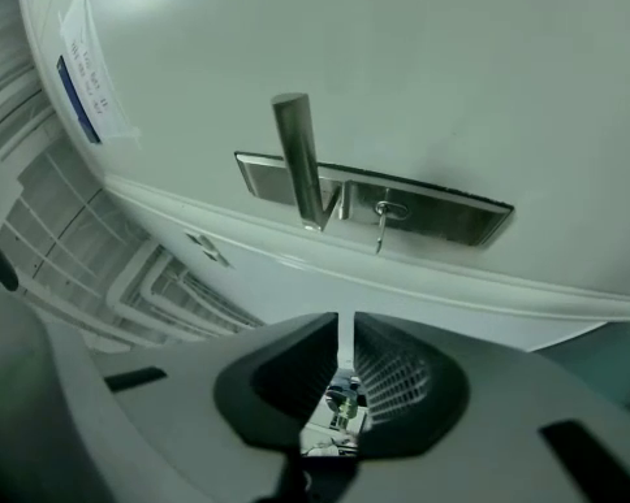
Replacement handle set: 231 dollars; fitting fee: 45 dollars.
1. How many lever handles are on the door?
There is one lever handle on the door.
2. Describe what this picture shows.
A gripper with two dark, ribbed fingers is in front of a pale door that has a metal lever handle and a key in its lock, with white pipes along the ceiling at the left.
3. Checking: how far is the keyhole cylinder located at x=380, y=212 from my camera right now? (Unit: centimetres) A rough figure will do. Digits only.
20
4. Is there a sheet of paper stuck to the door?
Yes, a white sheet of paper with writing is stuck to the door.
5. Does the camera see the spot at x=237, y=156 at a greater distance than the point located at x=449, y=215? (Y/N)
Y
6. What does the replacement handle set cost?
The replacement handle set costs 231 dollars.
